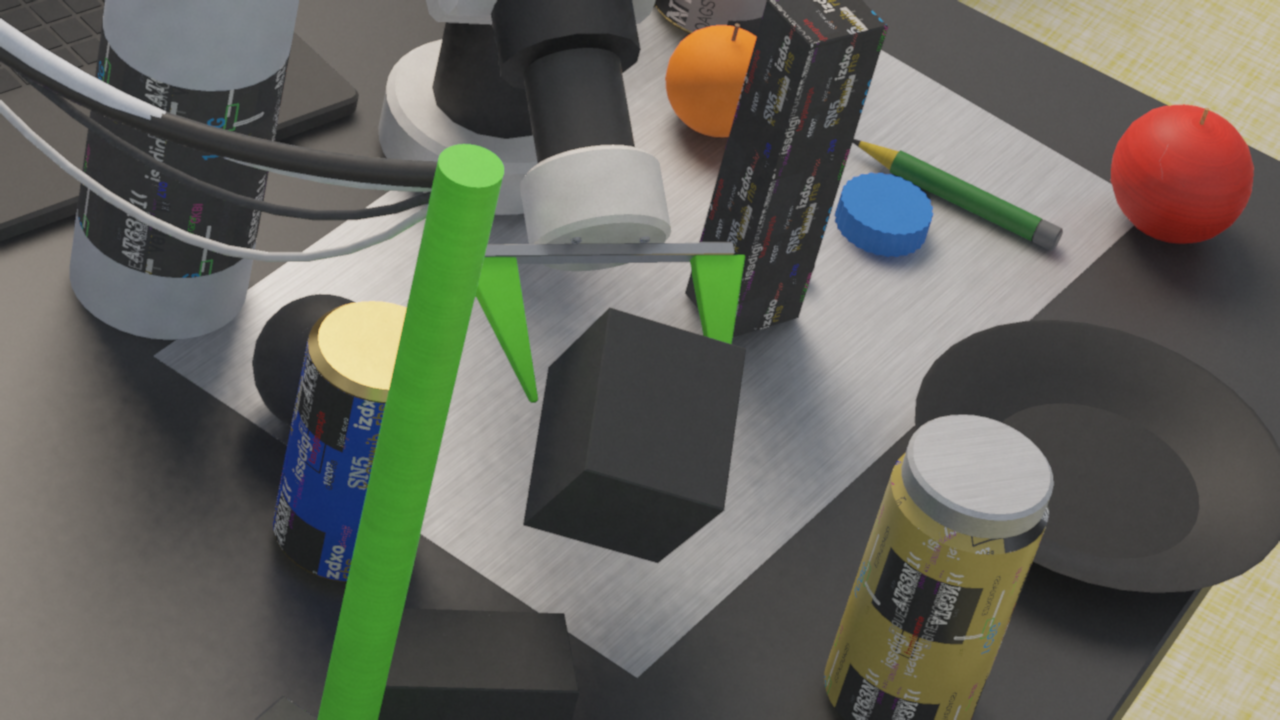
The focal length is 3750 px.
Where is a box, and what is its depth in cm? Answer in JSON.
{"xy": [635, 436], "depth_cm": 164.5}
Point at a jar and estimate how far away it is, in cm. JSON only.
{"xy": [940, 573], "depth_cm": 163.9}
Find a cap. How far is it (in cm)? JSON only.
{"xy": [883, 214], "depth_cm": 198.3}
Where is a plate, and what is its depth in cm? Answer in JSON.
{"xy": [1123, 451], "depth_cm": 189.9}
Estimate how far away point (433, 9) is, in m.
1.889
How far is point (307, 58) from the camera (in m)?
1.989
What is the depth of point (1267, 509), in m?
1.864
